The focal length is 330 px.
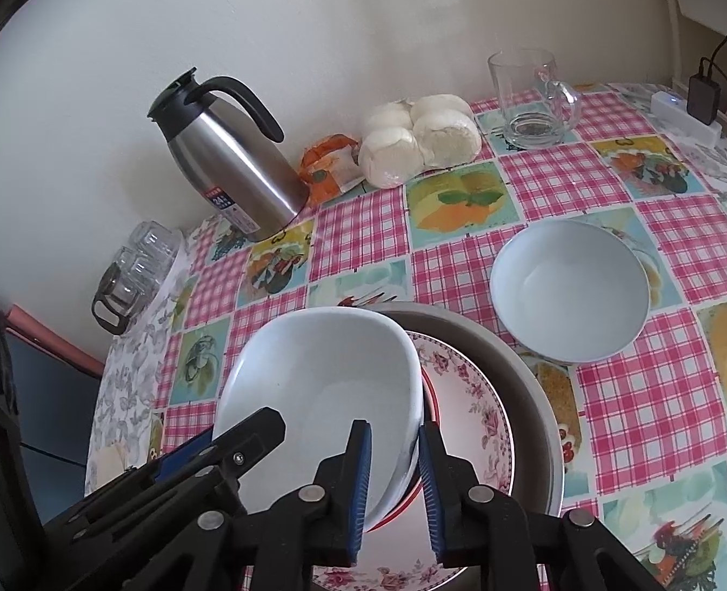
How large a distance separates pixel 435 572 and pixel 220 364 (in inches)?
13.42

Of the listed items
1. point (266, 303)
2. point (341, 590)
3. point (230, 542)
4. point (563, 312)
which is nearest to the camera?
point (230, 542)

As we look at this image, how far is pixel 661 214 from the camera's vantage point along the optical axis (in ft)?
0.734

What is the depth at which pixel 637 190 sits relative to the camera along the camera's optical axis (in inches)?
9.79

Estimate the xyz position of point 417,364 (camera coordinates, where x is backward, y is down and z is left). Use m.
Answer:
(-0.129, 0.027, -0.022)

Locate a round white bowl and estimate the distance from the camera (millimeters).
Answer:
[569, 291], 212 millimeters

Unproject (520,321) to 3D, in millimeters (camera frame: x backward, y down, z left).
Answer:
(-209, 16, -107)

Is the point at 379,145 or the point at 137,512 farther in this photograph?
the point at 379,145

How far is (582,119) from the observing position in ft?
1.110

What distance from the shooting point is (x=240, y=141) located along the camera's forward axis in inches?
15.23

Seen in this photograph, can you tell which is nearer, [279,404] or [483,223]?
[279,404]

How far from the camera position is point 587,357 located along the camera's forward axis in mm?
164

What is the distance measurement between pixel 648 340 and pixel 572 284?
8.0 cm

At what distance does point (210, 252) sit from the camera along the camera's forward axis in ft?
1.840

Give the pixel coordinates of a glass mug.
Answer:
(531,99)

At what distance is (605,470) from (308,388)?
204mm

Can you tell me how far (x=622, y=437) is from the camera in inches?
6.33

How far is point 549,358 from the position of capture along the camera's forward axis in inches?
6.67

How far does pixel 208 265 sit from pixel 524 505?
564 mm
